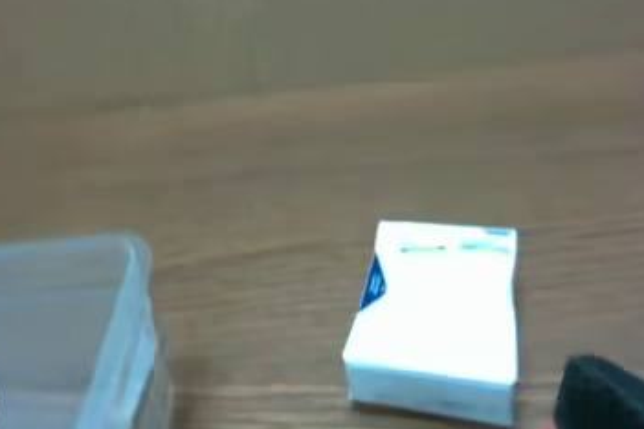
For alignment with the white box near x=432, y=336, the direction of travel is right.
For the fingertips to be even with the white box near x=432, y=336, the arm must advance 6 in.
